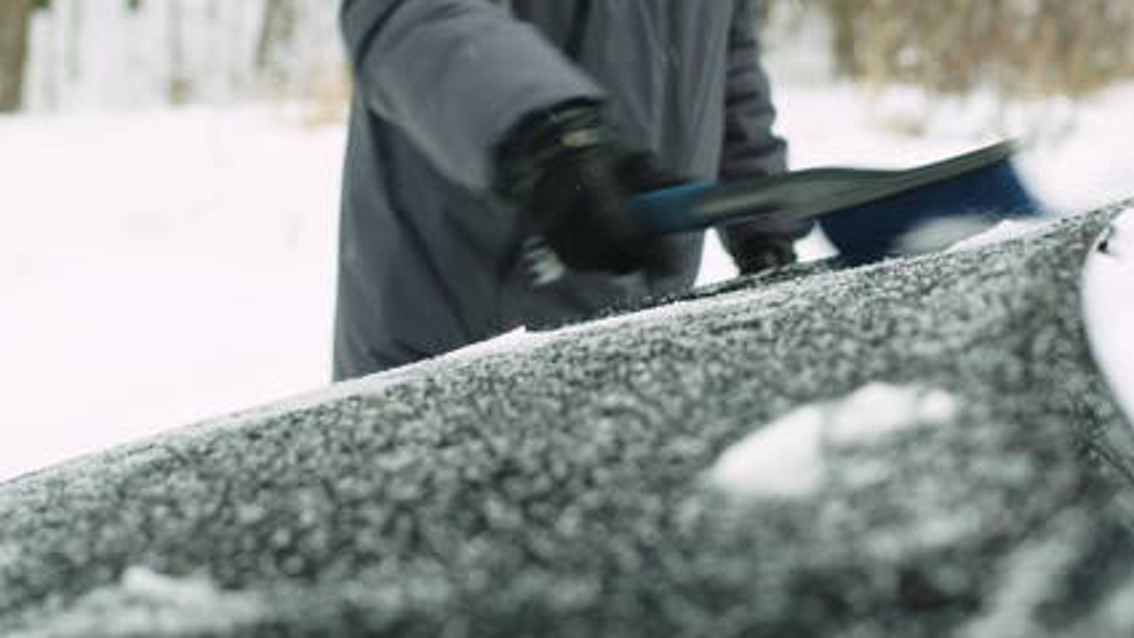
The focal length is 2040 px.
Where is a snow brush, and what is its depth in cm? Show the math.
Position in the image: (855, 201)
Endpoints: (636, 212), (1031, 196)
Apparent size = sqrt((1031 - 636)^2 + (212 - 196)^2) = 395 px
Actual size: about 36.7 cm
Depth = focal length * actual size / apparent size = 2040 * 36.7 / 395 = 189.5 cm
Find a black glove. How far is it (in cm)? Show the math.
Position in the image: (583, 190)
Endpoints: (521, 124), (657, 273)
Apparent size = sqrt((657 - 521)^2 + (273 - 124)^2) = 202 px
Actual size: about 17.8 cm
Depth = focal length * actual size / apparent size = 2040 * 17.8 / 202 = 179.8 cm
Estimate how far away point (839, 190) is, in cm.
180.8
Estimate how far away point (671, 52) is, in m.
2.41
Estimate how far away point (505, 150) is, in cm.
185.7
